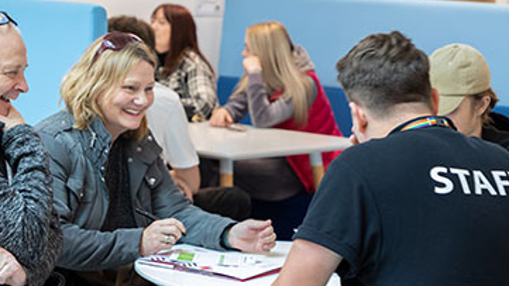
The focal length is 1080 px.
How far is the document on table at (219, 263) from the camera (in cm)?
265.8
